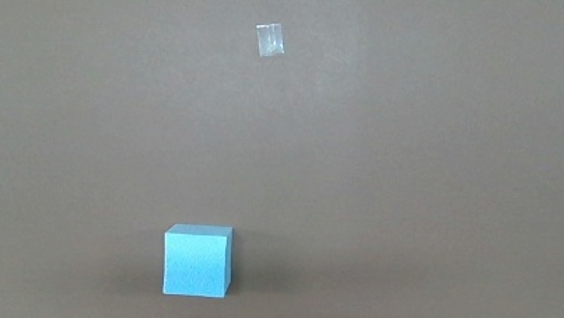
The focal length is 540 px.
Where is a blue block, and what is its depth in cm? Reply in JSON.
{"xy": [196, 248], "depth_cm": 51.3}
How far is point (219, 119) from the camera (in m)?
0.547
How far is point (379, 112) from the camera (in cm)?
54.1
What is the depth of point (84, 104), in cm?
54.8
